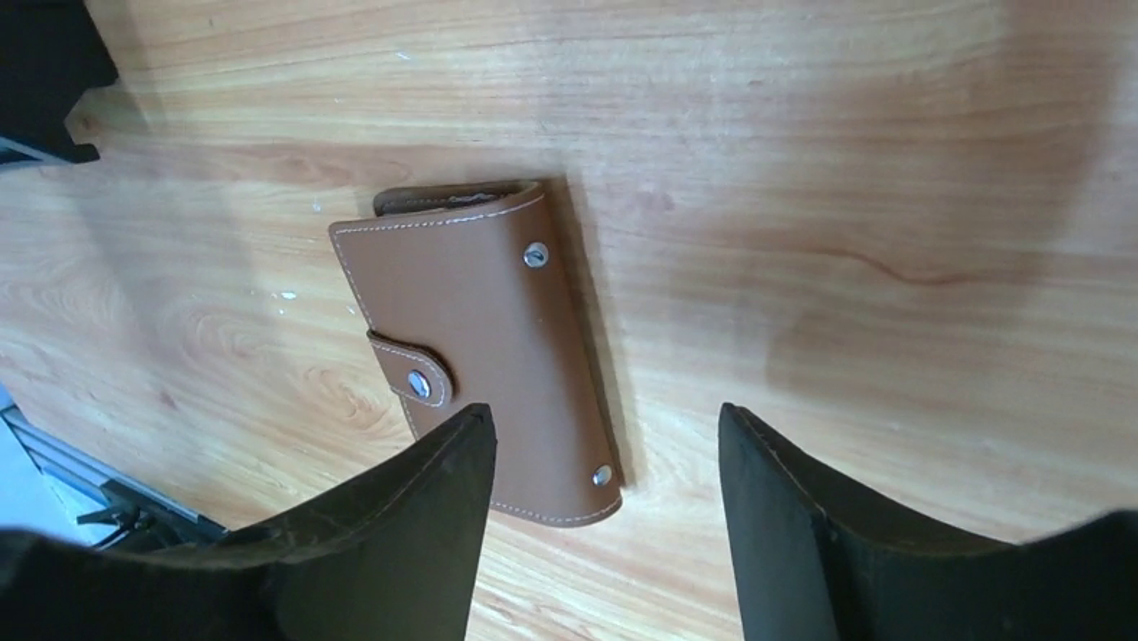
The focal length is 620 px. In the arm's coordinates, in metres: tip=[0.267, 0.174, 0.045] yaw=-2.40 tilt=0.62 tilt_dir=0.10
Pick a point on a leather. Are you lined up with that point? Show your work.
Leather: at (469, 314)
Going straight down, the gripper lands at: (643, 356)
Gap right in the picture ≈ -0.046 m
Gap up in the picture ≈ 0.010 m
Picture right, in the arm's axes = (cos(yaw), sin(yaw)) = (cos(-2.40), sin(-2.40)) = (-0.737, -0.675)
Picture up, in the arm's axes = (-sin(yaw), cos(yaw)) = (0.675, -0.737)
Move = gap right · picture right + gap up · picture up = -0.046 · (-0.737, -0.675) + 0.010 · (0.675, -0.737) = (0.041, 0.024) m
New position = tip + move = (0.267, 0.174) + (0.041, 0.024) = (0.308, 0.198) m
Length of the move = √(0.041² + 0.024²) = 0.048 m
Lined up (within 0.02 m)? 0.048 ≥ 0.02, so no
